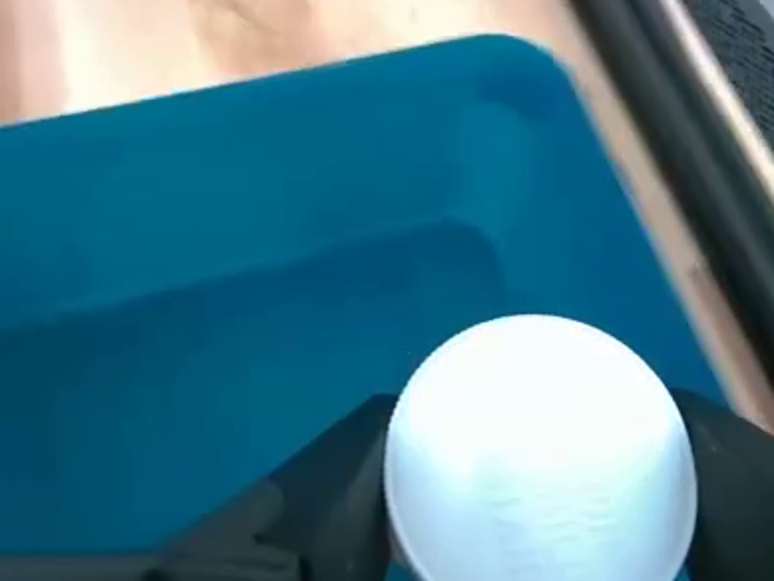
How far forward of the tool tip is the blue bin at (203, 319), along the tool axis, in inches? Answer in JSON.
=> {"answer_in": 3.0}
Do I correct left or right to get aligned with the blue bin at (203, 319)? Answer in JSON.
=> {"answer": "left"}
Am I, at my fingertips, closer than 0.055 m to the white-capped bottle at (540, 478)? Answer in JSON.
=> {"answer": true}
